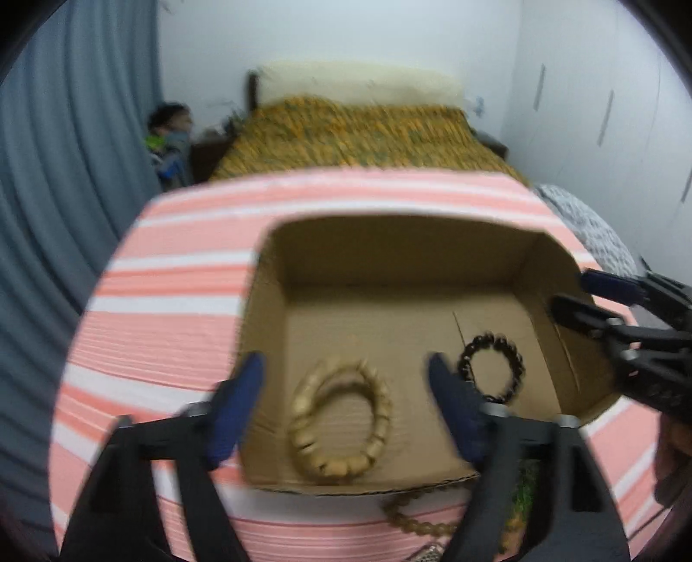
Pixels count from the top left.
| distance from camera to the open cardboard box at [536, 277] | 9.8 inches |
| line length pixel [373, 414] to the striped cloth at [164, 329] | 9.1 inches |
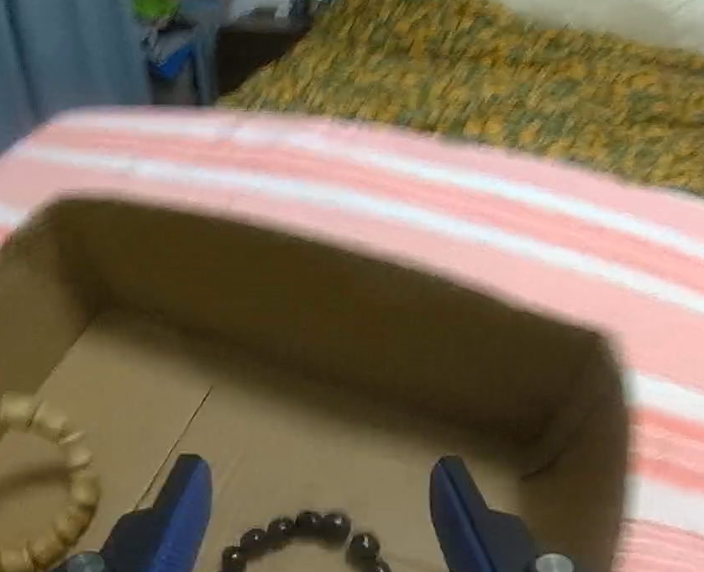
| distance from camera to pixel [128, 323] | 11.8 inches |
| line length pixel [681, 388] to pixel [680, 129] | 60.9 inches |
